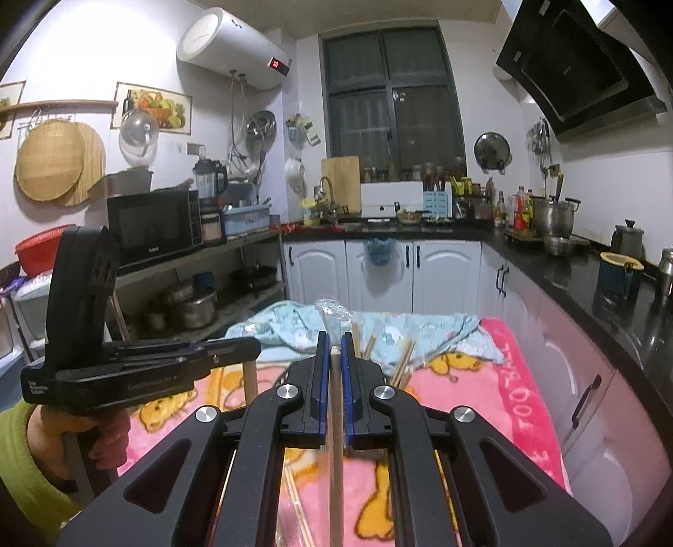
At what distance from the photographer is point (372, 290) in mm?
1617

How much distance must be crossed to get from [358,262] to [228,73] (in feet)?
5.231

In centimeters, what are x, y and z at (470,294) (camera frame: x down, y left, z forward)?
(12.2, -79.7, 140.4)

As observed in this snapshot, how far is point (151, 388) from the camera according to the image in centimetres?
9.5

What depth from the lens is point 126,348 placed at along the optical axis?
0.146 m

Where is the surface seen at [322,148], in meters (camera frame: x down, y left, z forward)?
(-1.051, 0.116, 2.019)

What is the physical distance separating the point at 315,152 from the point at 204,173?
3.805 feet

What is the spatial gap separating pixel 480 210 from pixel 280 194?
1.509 metres

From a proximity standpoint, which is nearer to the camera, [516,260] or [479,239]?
[516,260]

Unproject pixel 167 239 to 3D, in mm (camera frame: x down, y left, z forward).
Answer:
(-138, 677, 883)

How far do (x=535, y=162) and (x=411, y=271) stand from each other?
1278 millimetres

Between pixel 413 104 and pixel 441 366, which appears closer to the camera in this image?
pixel 441 366

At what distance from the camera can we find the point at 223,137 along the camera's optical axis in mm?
1537

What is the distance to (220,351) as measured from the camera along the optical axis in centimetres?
16.1

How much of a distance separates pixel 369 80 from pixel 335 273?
1755 mm

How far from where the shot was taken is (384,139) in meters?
1.986

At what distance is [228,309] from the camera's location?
1.297 metres

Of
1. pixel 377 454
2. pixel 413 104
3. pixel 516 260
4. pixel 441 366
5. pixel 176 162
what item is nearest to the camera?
pixel 377 454

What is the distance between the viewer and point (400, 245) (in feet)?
4.857

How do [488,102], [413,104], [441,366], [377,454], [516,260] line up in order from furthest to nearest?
[413,104] > [488,102] > [516,260] > [441,366] > [377,454]

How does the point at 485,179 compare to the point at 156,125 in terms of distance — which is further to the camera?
the point at 485,179

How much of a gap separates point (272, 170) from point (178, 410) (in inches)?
72.47

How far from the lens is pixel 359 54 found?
1.786 metres
